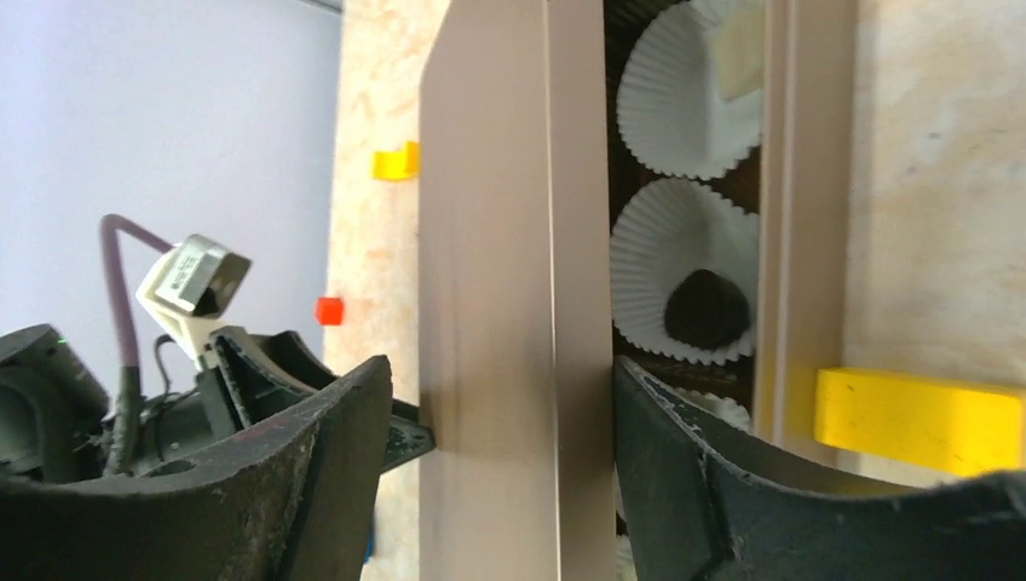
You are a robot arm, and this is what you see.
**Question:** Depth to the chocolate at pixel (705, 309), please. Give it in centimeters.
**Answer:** 21.2cm.

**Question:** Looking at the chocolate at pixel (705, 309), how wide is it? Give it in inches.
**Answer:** 1.3in.

